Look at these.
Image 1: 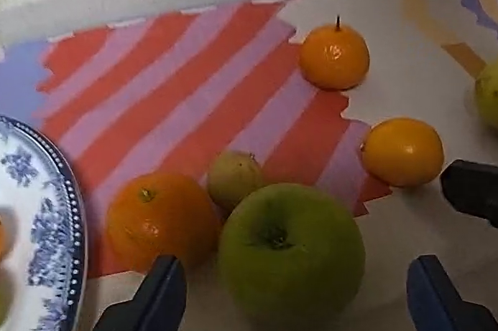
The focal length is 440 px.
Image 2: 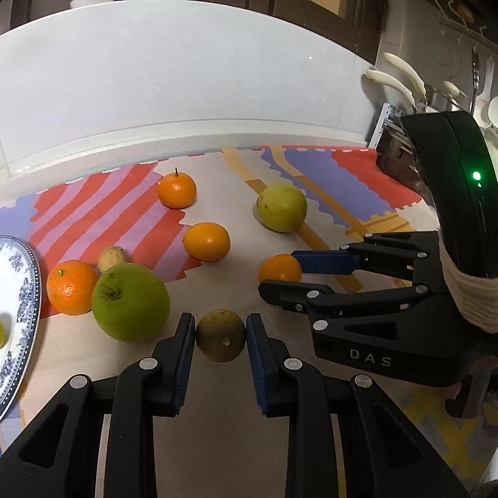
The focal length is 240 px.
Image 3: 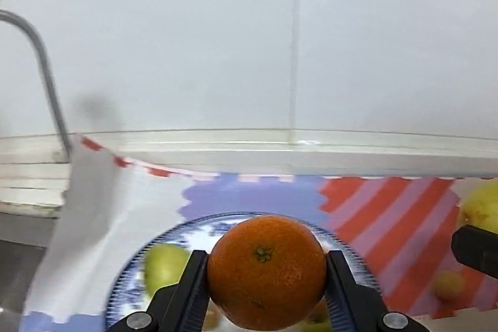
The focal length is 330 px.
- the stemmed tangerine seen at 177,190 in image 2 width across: 4.0 cm
